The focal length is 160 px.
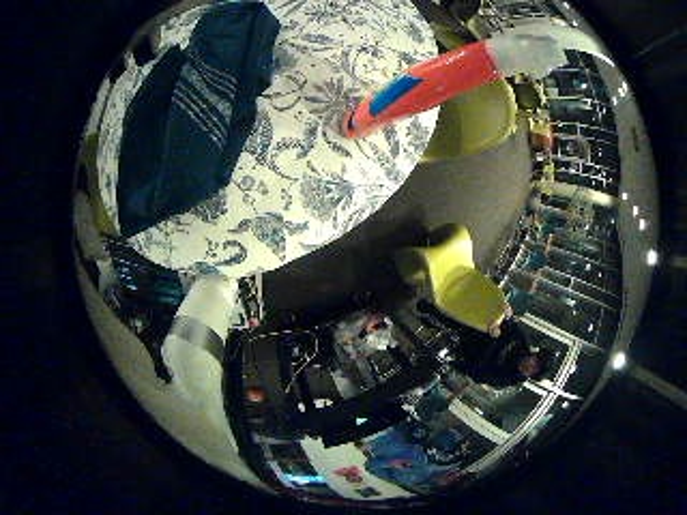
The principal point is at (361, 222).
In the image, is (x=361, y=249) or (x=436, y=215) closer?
(x=361, y=249)

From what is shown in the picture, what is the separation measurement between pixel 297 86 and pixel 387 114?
16.9 cm

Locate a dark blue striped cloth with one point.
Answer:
[189, 119]

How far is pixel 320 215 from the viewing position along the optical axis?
0.260 metres

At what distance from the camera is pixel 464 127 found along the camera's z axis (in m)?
0.579

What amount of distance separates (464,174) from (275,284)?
2303mm

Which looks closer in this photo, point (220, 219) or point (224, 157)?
point (224, 157)

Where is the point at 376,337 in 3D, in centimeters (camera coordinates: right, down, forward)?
(7.7, 94.9, 106.8)

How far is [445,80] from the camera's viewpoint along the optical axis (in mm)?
93

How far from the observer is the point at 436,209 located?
1680 millimetres

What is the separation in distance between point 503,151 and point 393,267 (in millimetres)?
2779

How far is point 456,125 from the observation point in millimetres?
599

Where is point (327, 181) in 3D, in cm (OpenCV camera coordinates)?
(-6.4, -5.6, 25.4)

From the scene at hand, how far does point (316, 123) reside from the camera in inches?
8.86

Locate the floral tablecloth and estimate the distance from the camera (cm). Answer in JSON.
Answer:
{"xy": [323, 183], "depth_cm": 25.1}

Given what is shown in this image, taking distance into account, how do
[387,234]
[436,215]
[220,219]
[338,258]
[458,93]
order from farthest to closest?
[436,215]
[387,234]
[338,258]
[220,219]
[458,93]

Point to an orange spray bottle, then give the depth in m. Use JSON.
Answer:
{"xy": [430, 86], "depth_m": 0.102}

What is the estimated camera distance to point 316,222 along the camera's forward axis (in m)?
0.259

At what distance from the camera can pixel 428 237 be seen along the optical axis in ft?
5.472

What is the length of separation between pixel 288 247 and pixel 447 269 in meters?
1.260
